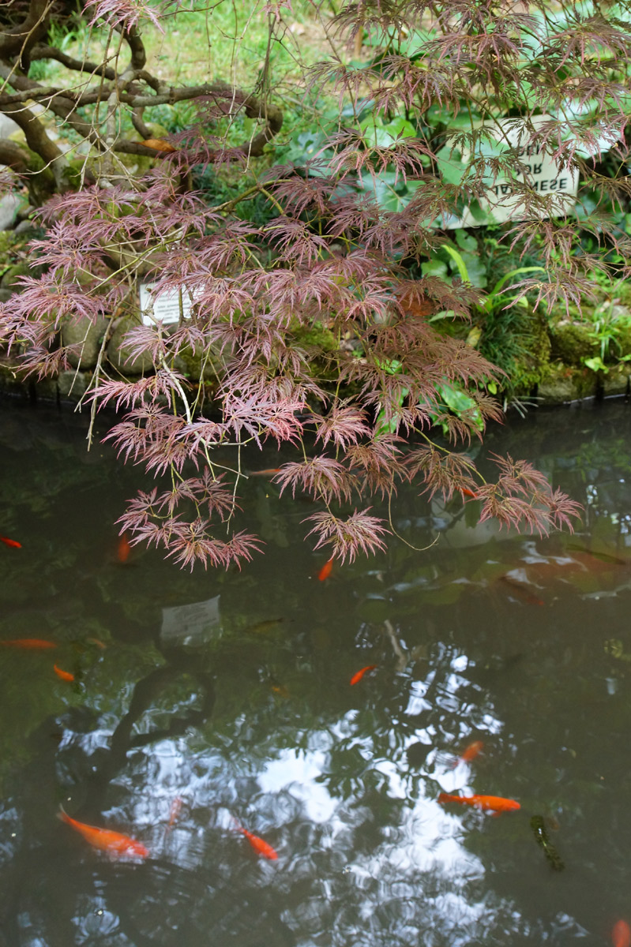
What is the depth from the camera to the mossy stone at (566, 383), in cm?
411.3
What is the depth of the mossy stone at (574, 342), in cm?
407.0
